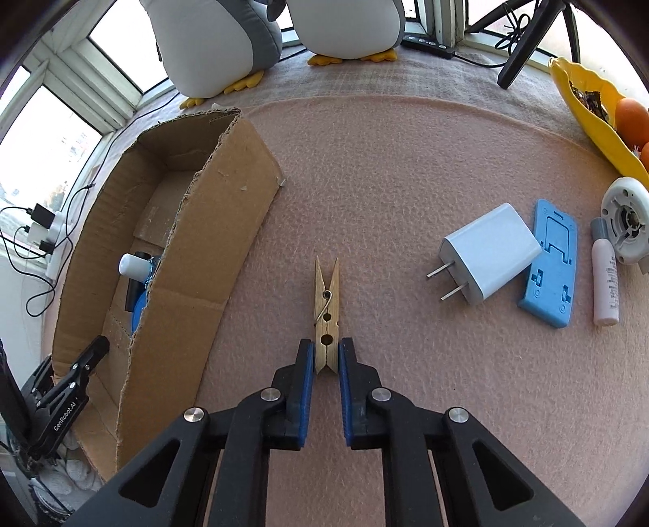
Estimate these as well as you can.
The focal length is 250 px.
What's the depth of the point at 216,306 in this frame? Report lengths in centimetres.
13.7 cm
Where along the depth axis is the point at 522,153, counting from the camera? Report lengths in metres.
0.125 m
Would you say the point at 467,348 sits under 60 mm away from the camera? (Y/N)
N
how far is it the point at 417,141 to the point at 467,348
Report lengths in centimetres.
13.8 cm
